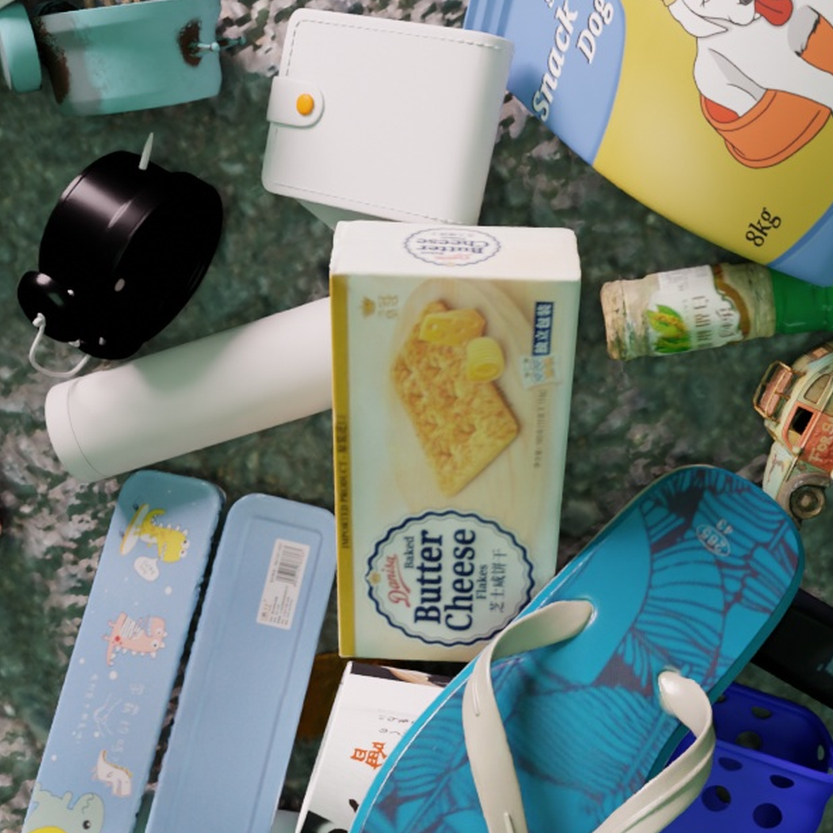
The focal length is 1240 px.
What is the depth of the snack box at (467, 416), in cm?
57.2
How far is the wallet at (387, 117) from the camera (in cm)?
57.7
